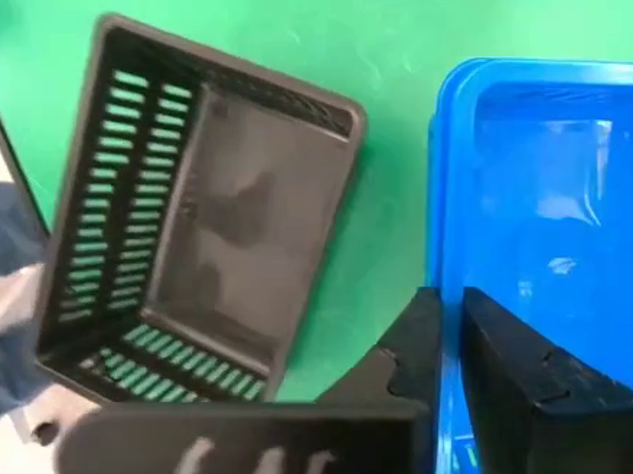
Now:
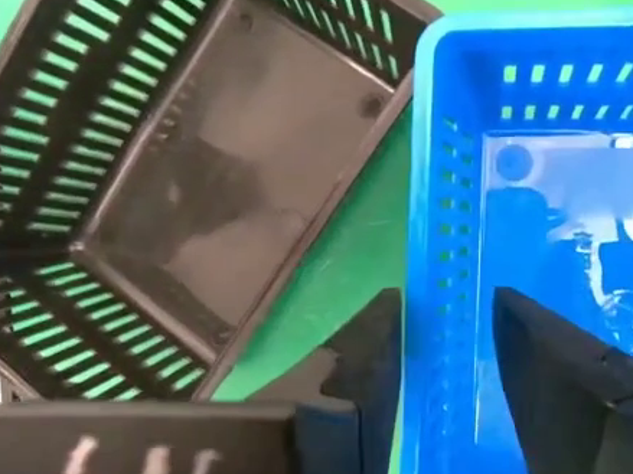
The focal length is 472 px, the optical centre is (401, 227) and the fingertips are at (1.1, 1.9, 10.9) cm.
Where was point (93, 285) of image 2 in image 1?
[165, 337]
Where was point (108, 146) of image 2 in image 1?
[148, 233]
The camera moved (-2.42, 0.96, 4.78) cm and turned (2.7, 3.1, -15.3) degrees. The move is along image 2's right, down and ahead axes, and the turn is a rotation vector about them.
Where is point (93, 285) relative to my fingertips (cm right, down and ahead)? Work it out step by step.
In image 1: (165, 337)
Lens distortion: small, but the shift is too small to rely on once the turn is undone
Depth by eye ≈ 19.2 cm
Right of the camera ≈ -12.7 cm
Down from the camera ≈ 2.4 cm
Offset = (right, down, depth) - fingertips = (-12.7, 2.4, 19.2) - (1.1, 1.9, 10.9) = (-13.8, 0.5, 8.3) cm
If I closed now, would that point be between the fingertips? no
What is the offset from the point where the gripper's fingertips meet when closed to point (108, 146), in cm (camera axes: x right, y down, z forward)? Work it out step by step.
In image 1: (148, 233)
Lens distortion: small
Without the rotation = (148, 233) rotated by (-2.7, -3.1, 15.3) degrees = (120, 183)
Parallax in y = 183 - 146 = 37 px
Pixels from centre = 183 - 227 = -44 px
Depth = (focal length · move down - pixels from centre · move ahead) / parallax = (472 · 0.96 - (-44) · 4.78) / 37 = (453.12 - (-210.32)) / 37 = 663.44 / 37 = 17.9 cm
Right of the camera = (x - centre x) · depth / focal length = (108 - 401) · 17.9 / 472 = -11.1 cm
Down from the camera = (y - centre y) · depth / focal length = (146 - 227) · 17.9 / 472 = -3.1 cm
Offset = (right, down, depth) - fingertips = (-11.1, -3.1, 17.9) - (1.1, 1.9, 10.9) = (-12.2, -5.0, 7.0) cm
If I closed now, would that point be between the fingertips? no
